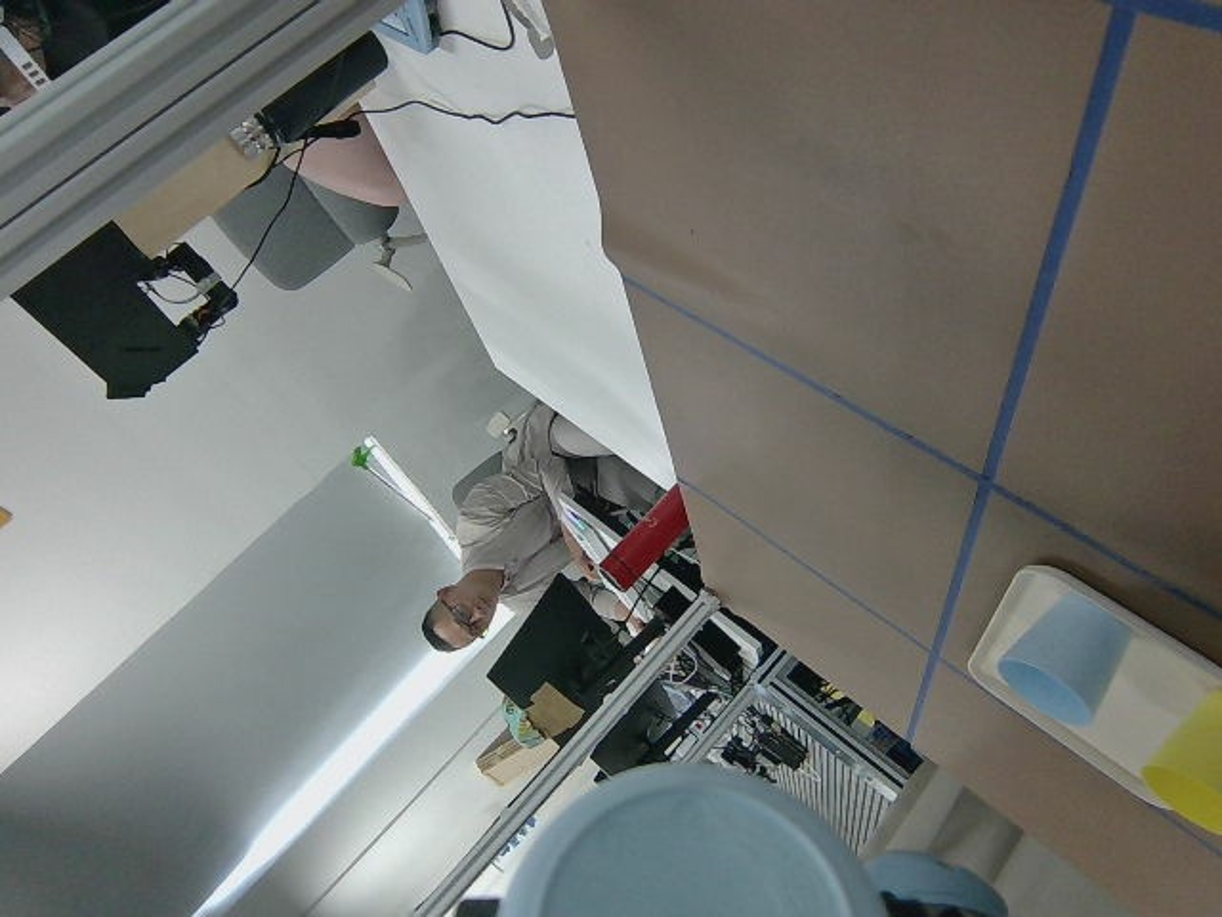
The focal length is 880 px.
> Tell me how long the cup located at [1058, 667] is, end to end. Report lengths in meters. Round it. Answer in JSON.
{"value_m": 0.10}
